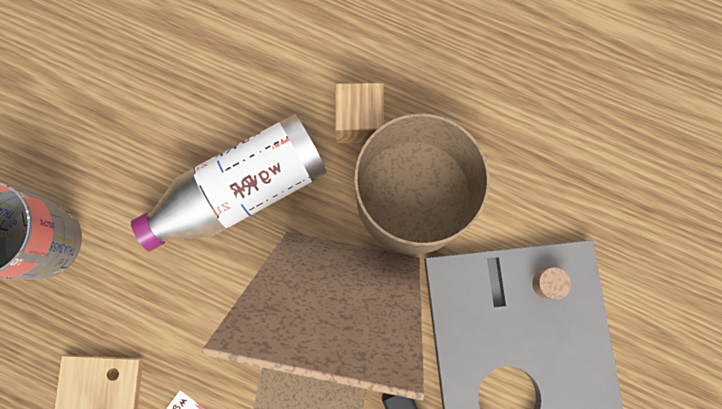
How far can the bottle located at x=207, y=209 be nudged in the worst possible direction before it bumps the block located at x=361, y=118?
0.023 metres
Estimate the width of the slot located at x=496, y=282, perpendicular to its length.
0.010 metres
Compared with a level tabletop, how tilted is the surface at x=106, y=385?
1°
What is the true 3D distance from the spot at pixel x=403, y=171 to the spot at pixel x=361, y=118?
0.062 metres
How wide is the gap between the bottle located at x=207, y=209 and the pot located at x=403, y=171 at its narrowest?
0.026 metres
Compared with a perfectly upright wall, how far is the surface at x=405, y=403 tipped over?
89°
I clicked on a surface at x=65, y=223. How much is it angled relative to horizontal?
88°
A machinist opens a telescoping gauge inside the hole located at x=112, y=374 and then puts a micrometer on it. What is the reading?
0.010 metres
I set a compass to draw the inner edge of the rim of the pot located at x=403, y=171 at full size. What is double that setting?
0.098 metres
